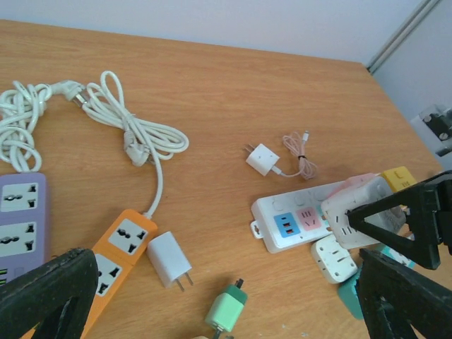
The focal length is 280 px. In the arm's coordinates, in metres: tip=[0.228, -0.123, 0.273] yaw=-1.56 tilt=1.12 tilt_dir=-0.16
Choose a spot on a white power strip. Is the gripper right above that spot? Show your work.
White power strip: pixel (291, 220)
Going straight down, the gripper lands at: (144, 334)
Gap right in the picture: about 0.183 m
Gap up in the picture: about 0.151 m
Picture right, in the arm's axes = (cos(yaw), sin(yaw)) = (cos(-1.56), sin(-1.56)) = (0.011, -1.000)
Picture up, in the arm's axes = (-sin(yaw), cos(yaw)) = (1.000, 0.011)
Move = gap right * picture right + gap up * picture up = 0.183 * (0.011, -1.000) + 0.151 * (1.000, 0.011) = (0.153, -0.181) m
New position = tip + move = (0.228, -0.123) + (0.153, -0.181) = (0.381, -0.304) m
Distance to move = sqrt(0.153^2 + (-0.181)^2) = 0.237 m
Lined up (within 0.02 m)? 0.237 >= 0.02, so no
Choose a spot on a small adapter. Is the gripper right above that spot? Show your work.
Small adapter: pixel (168, 259)
Going straight down, the gripper lands at: (144, 334)
Gap right in the picture: about 0.009 m
Gap up in the picture: about 0.069 m
Picture right, in the arm's axes = (cos(yaw), sin(yaw)) = (cos(-1.56), sin(-1.56)) = (0.011, -1.000)
Picture up, in the arm's axes = (-sin(yaw), cos(yaw)) = (1.000, 0.011)
Move = gap right * picture right + gap up * picture up = 0.009 * (0.011, -1.000) + 0.069 * (1.000, 0.011) = (0.069, -0.008) m
New position = tip + move = (0.228, -0.123) + (0.069, -0.008) = (0.297, -0.131) m
Distance to move = sqrt(0.069^2 + (-0.008)^2) = 0.069 m
Lined up (within 0.02 m)? 0.069 >= 0.02, so no
